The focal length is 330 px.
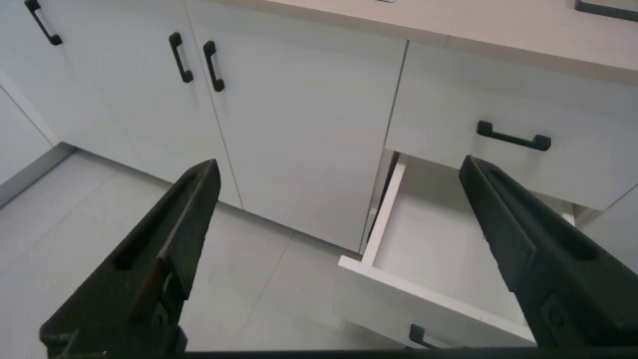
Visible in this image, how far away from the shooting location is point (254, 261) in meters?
1.04

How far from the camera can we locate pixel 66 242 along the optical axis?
1.07 metres

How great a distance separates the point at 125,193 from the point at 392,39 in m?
1.09

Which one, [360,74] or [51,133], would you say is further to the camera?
[51,133]

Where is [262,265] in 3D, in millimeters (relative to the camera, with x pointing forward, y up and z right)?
(1032, -273, -163)

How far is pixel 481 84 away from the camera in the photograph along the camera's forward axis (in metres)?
0.47

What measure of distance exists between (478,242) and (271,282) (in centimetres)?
59.6

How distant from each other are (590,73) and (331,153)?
0.43 metres

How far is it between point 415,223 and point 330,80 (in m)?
0.36

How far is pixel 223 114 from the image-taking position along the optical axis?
2.412ft

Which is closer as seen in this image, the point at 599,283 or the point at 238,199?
the point at 599,283

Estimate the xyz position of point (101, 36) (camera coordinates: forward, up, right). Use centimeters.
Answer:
(70.9, 30.2, -45.6)

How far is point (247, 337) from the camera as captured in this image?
0.91m

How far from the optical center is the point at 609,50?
41.6cm

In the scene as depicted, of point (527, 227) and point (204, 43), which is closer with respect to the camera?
point (527, 227)

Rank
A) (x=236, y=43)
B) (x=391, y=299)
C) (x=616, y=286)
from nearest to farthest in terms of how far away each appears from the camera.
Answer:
(x=616, y=286) → (x=391, y=299) → (x=236, y=43)

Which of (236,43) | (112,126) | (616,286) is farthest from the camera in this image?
(112,126)

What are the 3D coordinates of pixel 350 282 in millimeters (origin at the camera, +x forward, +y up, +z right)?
(499, -158, 54)

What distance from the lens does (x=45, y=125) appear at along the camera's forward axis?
1.14m

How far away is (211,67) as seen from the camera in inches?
24.39

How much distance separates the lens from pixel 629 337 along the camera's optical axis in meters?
0.06

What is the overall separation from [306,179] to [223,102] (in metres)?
0.25

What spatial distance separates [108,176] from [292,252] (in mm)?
757
